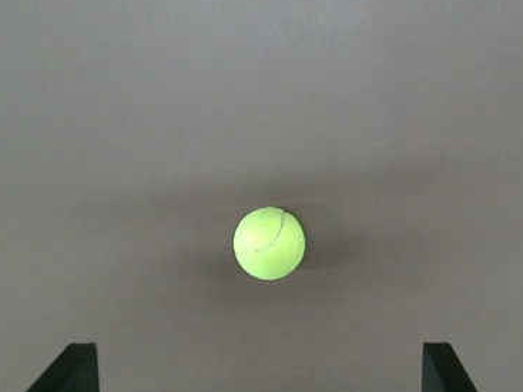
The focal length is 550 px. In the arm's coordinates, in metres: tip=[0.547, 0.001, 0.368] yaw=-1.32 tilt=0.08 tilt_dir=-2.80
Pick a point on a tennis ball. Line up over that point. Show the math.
Tennis ball: pixel (270, 242)
Spot straight below the gripper: (283, 140)
Offset right in the image ≈ -0.013 m
Offset up in the image ≈ -0.087 m
Image right, in the arm's axes = (cos(yaw), sin(yaw)) = (cos(-1.32), sin(-1.32)) = (0.248, -0.969)
Image up, in the arm's axes = (-sin(yaw), cos(yaw)) = (0.969, 0.248)
Move = offset right · image right + offset up · image up = -0.013 · (0.248, -0.969) + (-0.087) · (0.969, 0.248) = (-0.088, -0.009) m
Target = tip + move = (0.547, 0.001) + (-0.088, -0.009) = (0.459, -0.008) m
Distance to move = √((-0.088)² + (-0.009)²) = 0.088 m
Lined up before the move (within 0.02 m)? 0.088 ≥ 0.02, so no
